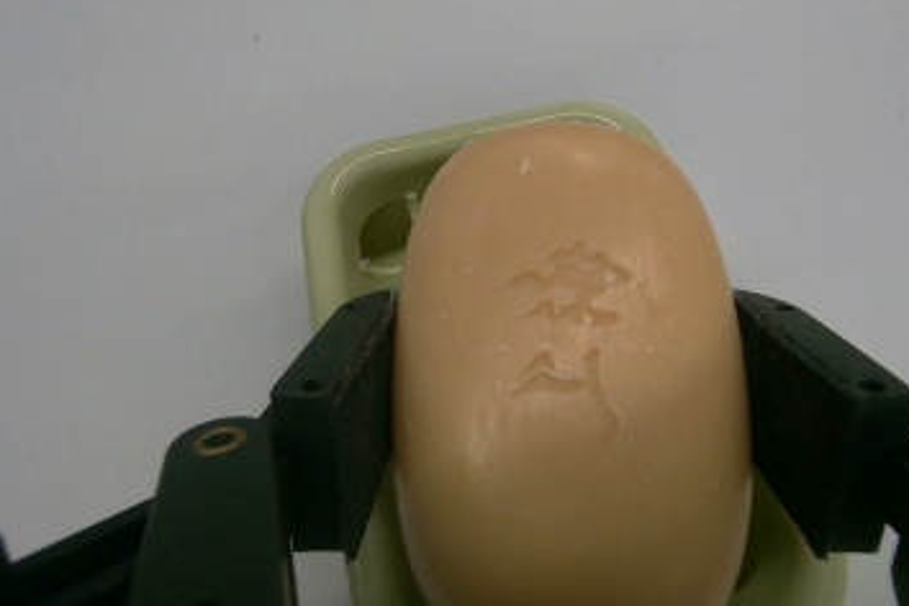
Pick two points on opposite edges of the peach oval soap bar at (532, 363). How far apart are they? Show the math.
True size ~ 5.1 cm
Opposite edges: (396, 363), (740, 363)
Size in pixels = 740 - 396 = 344 px
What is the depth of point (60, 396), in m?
0.139
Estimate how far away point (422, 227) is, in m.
0.090
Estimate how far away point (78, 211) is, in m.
0.160
